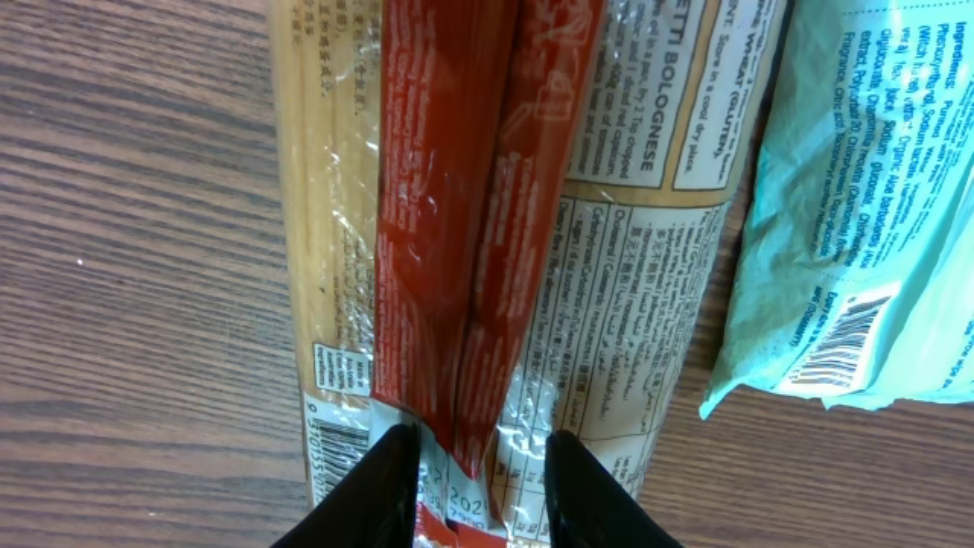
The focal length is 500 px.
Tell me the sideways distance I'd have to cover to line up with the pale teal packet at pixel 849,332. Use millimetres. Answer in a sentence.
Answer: Laterally, the pale teal packet at pixel 849,332 lies away from the gripper tips by 73 millimetres right.
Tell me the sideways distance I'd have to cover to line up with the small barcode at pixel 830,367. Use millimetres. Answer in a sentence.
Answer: Laterally, the small barcode at pixel 830,367 lies away from the gripper tips by 73 millimetres right.
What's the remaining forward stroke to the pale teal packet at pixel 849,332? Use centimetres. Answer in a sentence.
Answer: Ignoring sideways offset, the pale teal packet at pixel 849,332 is ahead of the fingertips along the tool axis by 1.2 centimetres.
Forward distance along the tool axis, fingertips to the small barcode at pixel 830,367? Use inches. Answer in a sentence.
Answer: Measured along the approach axis, the fingertips are short of the small barcode at pixel 830,367 by 0.5 inches.
